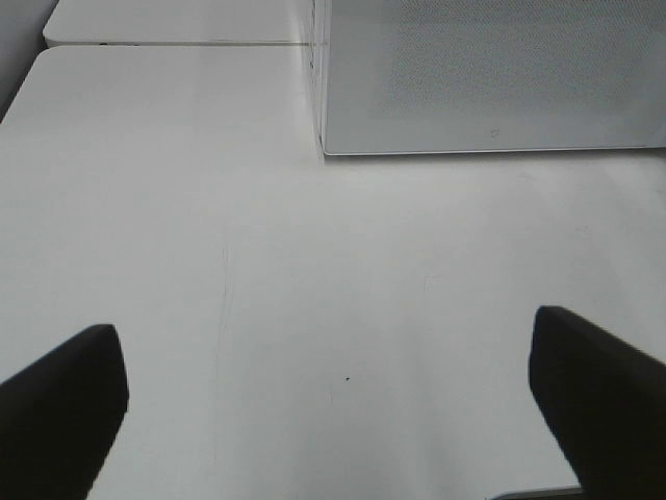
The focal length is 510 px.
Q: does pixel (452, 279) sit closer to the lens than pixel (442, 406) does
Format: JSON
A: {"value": false}
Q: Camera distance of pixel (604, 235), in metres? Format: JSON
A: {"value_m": 0.480}
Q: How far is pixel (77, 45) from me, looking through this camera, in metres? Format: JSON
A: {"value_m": 0.666}
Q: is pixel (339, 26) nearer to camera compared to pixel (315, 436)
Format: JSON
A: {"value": false}
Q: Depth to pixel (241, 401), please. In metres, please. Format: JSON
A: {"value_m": 0.364}
